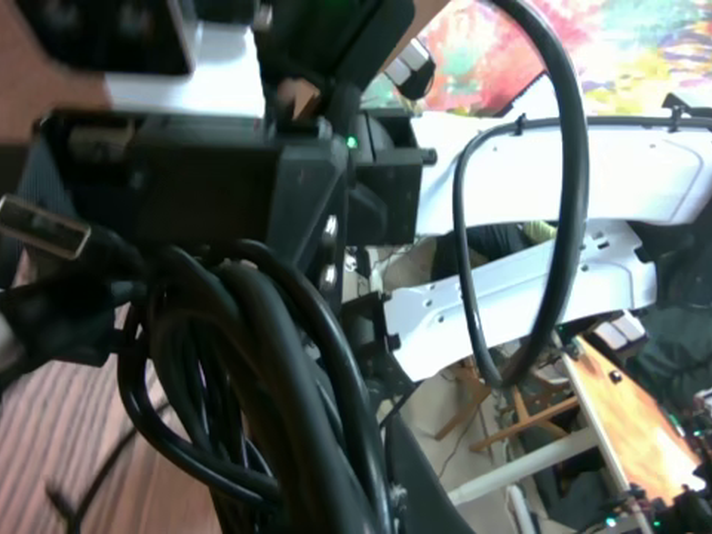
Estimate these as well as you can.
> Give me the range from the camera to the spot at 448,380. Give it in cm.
250.3
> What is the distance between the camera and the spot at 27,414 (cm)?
31.9
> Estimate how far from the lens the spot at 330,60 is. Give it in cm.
22.1
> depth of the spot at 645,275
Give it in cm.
32.1
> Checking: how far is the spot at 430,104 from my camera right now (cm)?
231.4
